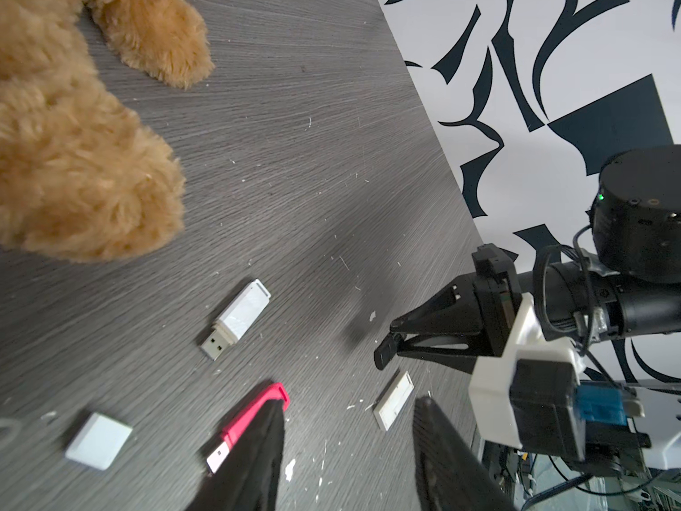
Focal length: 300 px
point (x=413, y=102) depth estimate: 52 centimeters
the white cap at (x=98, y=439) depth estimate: 13 centimeters
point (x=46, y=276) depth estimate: 14 centimeters
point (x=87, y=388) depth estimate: 14 centimeters
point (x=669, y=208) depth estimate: 15 centimeters
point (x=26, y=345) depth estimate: 13 centimeters
